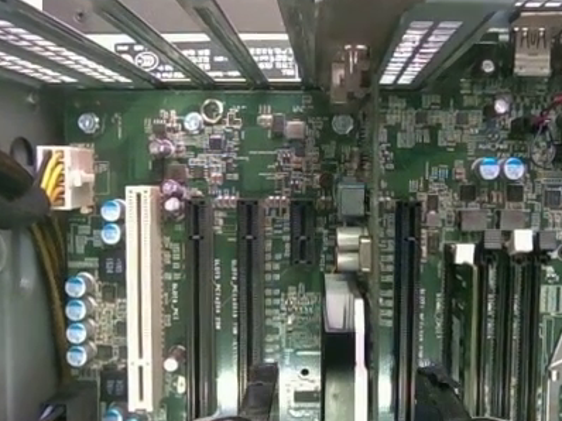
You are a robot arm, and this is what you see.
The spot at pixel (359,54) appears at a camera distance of 150 mm.
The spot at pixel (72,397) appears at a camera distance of 213 mm.
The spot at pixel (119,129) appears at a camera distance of 224 mm.
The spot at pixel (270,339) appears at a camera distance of 223 mm.
